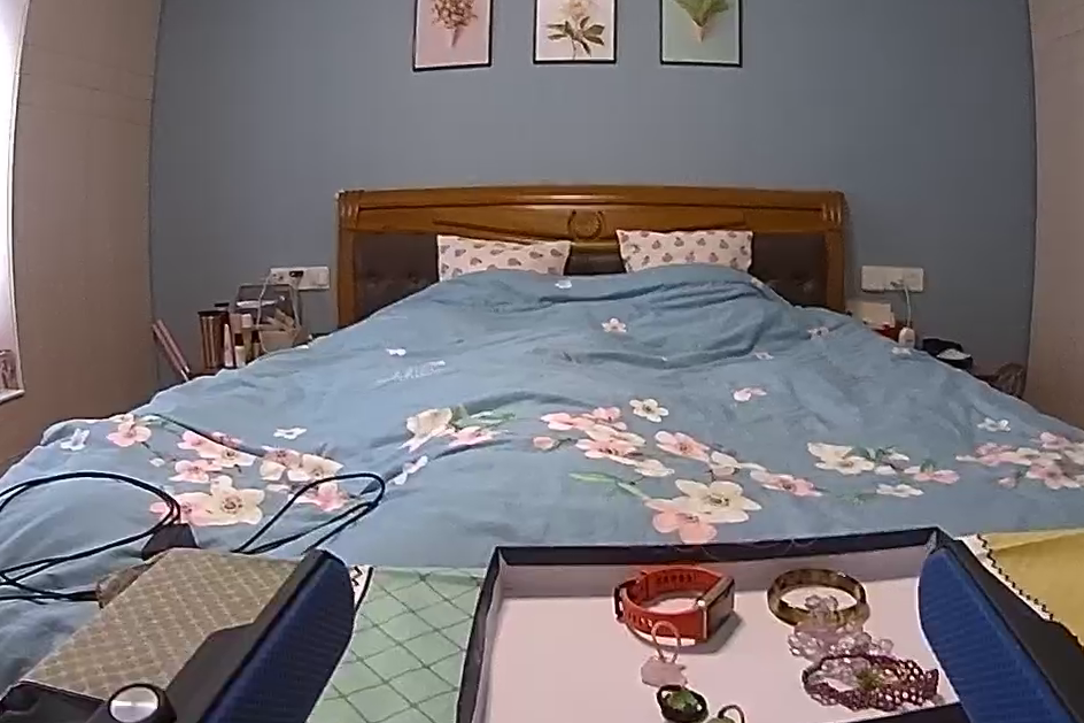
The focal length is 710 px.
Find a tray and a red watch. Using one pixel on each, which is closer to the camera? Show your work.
Tray: pixel (554, 714), depth ~ 31.0 cm
Red watch: pixel (706, 609), depth ~ 37.1 cm
Comparison: 31.0 < 37.1
Answer: tray
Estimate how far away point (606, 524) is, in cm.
65.8
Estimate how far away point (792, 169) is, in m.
2.481
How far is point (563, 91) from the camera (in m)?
2.415
